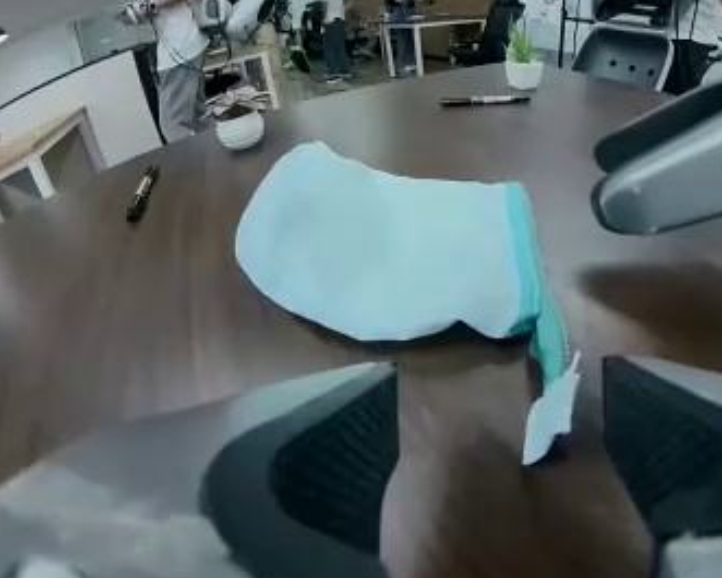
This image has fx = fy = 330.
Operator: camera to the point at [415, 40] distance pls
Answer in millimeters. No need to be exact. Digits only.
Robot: 2990
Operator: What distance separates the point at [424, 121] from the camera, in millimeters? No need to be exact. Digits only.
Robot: 389
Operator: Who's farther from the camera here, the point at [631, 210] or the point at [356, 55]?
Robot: point at [356, 55]
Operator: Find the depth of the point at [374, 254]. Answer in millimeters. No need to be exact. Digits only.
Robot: 194
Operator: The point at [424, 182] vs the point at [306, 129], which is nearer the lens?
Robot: point at [424, 182]
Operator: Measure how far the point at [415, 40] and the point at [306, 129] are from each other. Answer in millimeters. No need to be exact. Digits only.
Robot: 3608
